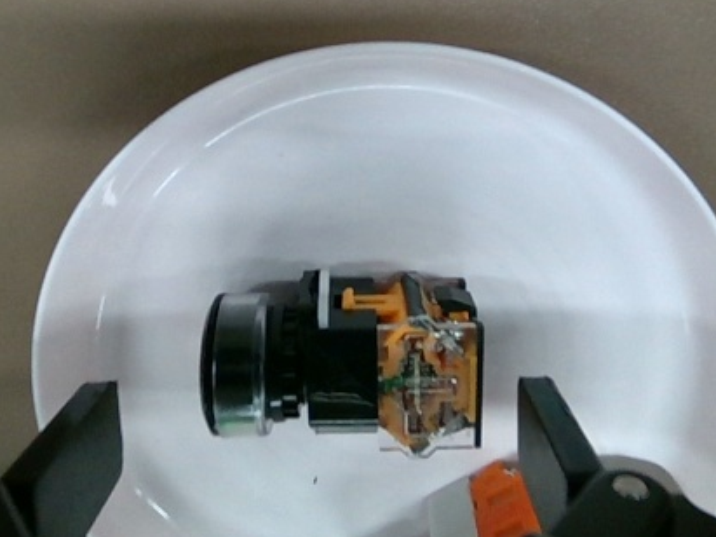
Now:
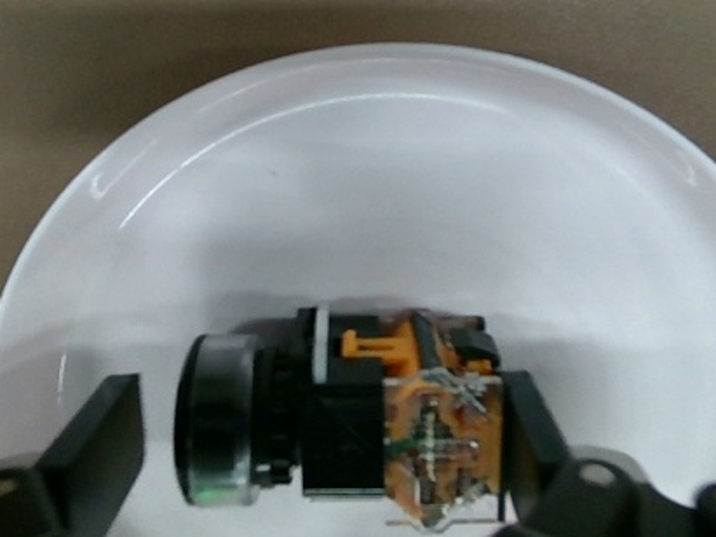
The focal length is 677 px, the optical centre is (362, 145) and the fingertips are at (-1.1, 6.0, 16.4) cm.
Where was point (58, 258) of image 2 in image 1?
[95, 235]
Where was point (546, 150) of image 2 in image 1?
[516, 134]
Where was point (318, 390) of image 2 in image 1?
[322, 335]
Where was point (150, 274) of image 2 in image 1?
[175, 243]
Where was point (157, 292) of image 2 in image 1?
[182, 258]
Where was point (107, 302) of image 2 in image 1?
[139, 268]
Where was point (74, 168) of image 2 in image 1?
[106, 154]
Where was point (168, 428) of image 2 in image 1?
[194, 373]
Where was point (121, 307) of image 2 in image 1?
[151, 272]
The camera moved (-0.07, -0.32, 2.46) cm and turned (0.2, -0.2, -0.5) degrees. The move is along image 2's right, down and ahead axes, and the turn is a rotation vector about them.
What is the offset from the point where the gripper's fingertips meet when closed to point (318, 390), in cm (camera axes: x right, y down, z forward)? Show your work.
Match in image 1: (322, 335)
Lens distortion: small
Corrected for the turn = (322, 335) rotated by (-0.2, 0.2, 0.5) degrees = (323, 337)
Disparity in y = 337 - 390 = -53 px
Pixels from centre = 337 - 145 = 192 px
Depth = (focal length * move down - pixels from centre * move ahead) / disparity = (677 * (-0.32) - 192 * 2.46) / (-53) = (-216.64 - 472.32) / (-53) = -688.96 / (-53) = 13.0 cm
Right of the camera = (x - centre x) * depth / focal length = (318 - 362) * 13.0 / 677 = -0.8 cm
Down from the camera = (y - centre y) * depth / focal length = (390 - 145) * 13.0 / 677 = 4.7 cm
Offset = (right, down, depth) - fingertips = (-0.8, 4.7, 13.0) - (-1.1, 6.0, 16.4) = (0.3, -1.3, -3.4) cm
Between the fingers? maybe
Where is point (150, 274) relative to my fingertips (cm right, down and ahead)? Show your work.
Match in image 1: (175, 243)
Lens distortion: small
Corrected for the turn = (175, 243) rotated by (-0.2, 0.2, 0.5) degrees = (177, 244)
Disparity in y = 244 - 274 = -30 px
Pixels from centre = 244 - 145 = 99 px
Depth = (focal length * move down - pixels from centre * move ahead) / disparity = (677 * (-0.32) - 99 * 2.46) / (-30) = (-216.64 - 243.54) / (-30) = -460.18 / (-30) = 15.3 cm
Right of the camera = (x - centre x) * depth / focal length = (150 - 362) * 15.3 / 677 = -4.8 cm
Down from the camera = (y - centre y) * depth / focal length = (274 - 145) * 15.3 / 677 = 2.9 cm
Offset = (right, down, depth) - fingertips = (-4.8, 2.9, 15.3) - (-1.1, 6.0, 16.4) = (-3.7, -3.1, -1.1) cm
Between the fingers? no
